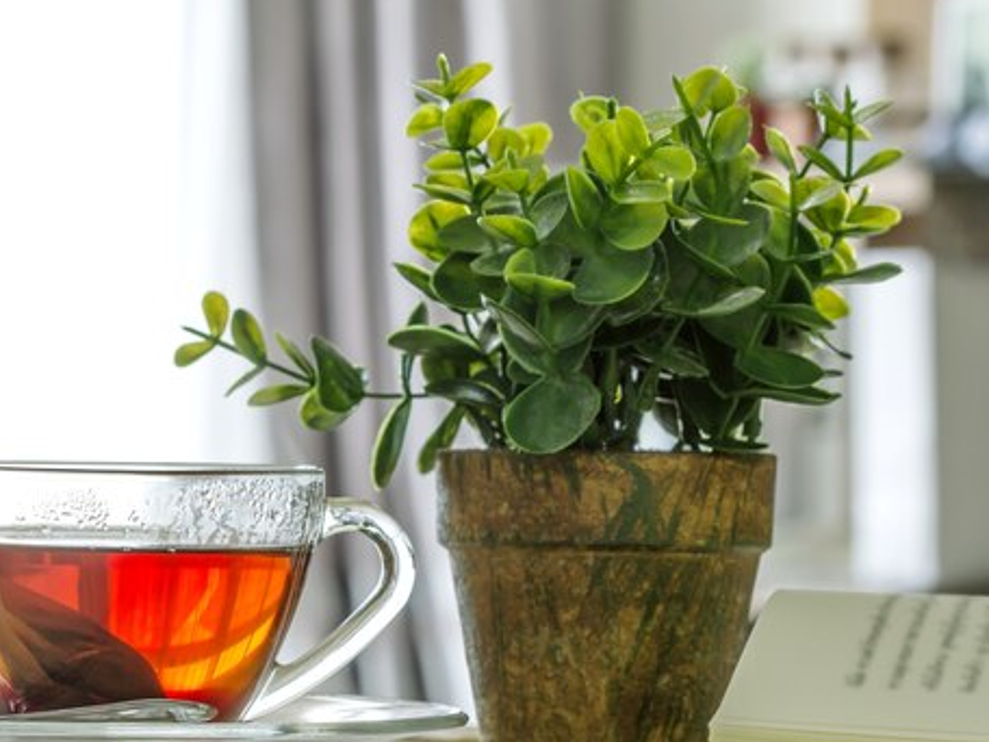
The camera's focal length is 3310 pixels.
Q1. Find the distance between the small green leafy sprig at <606, 278> and the camera. Measure in centimetres. Number only.
A1. 73.2

Q2. Camera distance of the surface at <920, 617>? Measure in centimetres. Number only.
A2. 72.3

Q3. how far apart the small green leafy sprig at <606, 278> and the glass tea cup at <142, 580>
Measure in centimetres. Number only.
A3. 12.5

Q4. How far is the weathered ceramic pot at <604, 602> from where the picture was taken? Measure in centimetres. Number only.
A4. 76.2

Q5. Let me know the depth of the glass tea cup at <142, 580>. Measure in centimetres. Number only.
A5. 69.5

